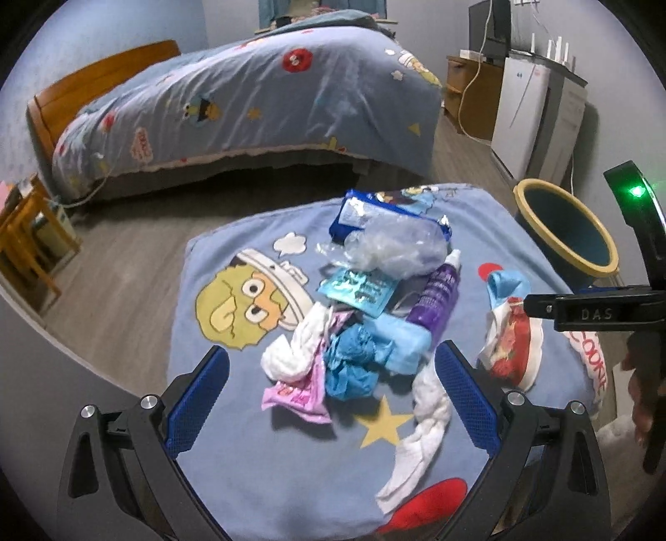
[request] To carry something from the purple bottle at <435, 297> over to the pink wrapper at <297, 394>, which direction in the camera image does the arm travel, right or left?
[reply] left
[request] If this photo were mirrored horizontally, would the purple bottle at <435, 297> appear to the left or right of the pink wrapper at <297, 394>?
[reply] left
